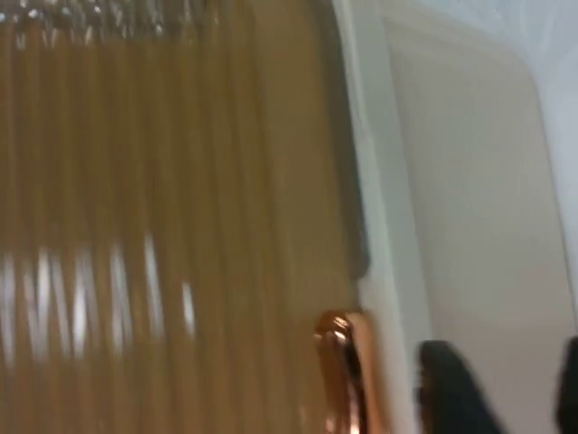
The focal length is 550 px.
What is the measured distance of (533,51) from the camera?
0.251 m

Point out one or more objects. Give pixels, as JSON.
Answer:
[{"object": "copper-coloured clasp", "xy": [347, 371]}, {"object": "amber ribbed lid", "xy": [163, 227]}]

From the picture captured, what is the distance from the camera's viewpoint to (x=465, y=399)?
0.091m

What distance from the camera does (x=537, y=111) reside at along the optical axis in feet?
0.820

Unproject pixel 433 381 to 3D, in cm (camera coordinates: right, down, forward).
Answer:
(2.5, 2.7, 9.8)

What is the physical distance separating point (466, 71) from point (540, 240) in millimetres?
79

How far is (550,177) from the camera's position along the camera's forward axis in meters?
0.246

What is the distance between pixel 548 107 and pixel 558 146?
19 mm

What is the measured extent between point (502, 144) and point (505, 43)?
0.057 metres

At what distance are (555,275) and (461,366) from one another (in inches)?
6.22

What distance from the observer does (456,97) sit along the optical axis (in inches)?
9.01

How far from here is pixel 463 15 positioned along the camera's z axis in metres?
0.282

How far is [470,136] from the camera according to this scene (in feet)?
0.744

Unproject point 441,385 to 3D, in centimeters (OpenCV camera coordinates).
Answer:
(2.6, 2.7, 9.6)

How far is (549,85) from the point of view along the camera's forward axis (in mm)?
245
